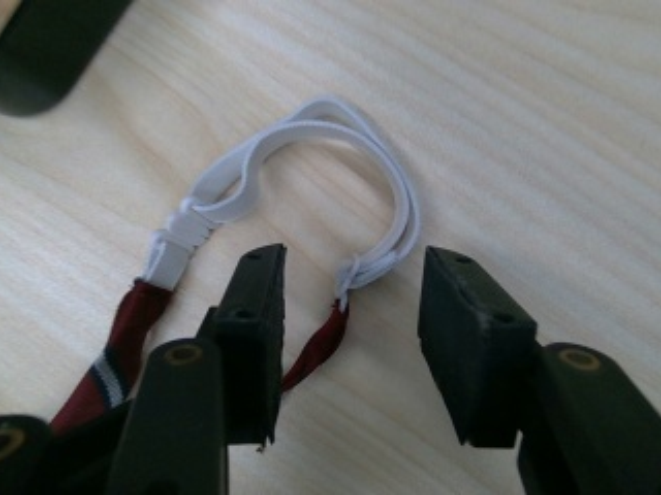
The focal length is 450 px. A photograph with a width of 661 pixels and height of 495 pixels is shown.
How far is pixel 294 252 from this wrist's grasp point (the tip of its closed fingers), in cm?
2.3

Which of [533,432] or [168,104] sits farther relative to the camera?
[168,104]

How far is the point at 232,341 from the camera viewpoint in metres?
0.07

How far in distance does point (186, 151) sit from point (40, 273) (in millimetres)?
57

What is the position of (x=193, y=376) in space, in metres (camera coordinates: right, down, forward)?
(-0.019, 0.018, 0.062)

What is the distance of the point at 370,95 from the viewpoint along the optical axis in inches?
5.15

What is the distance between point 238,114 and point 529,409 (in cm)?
10.5

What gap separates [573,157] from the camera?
13.0 cm

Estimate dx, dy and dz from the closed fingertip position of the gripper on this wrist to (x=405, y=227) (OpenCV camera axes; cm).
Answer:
(1.8, -1.2, 1.7)

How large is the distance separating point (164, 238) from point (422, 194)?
74 millimetres

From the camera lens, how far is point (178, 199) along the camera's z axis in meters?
0.13

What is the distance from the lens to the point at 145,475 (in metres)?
0.05

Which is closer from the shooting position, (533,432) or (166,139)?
(533,432)

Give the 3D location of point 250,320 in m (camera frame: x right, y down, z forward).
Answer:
(-0.012, 0.011, 0.069)

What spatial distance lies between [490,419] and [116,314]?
4.05 inches

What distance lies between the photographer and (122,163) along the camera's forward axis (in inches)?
5.15

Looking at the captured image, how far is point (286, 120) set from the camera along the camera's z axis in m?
0.13

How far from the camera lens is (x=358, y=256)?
0.424ft

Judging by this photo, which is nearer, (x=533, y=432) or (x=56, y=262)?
(x=533, y=432)

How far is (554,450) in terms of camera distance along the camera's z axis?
63 millimetres

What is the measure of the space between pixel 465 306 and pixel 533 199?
0.07 metres

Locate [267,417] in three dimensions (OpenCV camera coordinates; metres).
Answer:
(-0.011, 0.029, 0.075)

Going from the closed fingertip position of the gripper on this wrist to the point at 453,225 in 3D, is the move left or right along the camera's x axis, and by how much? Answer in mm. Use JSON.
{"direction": "right", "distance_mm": 31}

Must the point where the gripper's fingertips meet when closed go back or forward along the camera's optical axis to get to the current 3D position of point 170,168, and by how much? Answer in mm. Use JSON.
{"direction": "forward", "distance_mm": 18}

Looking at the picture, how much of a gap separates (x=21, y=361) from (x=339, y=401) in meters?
0.10
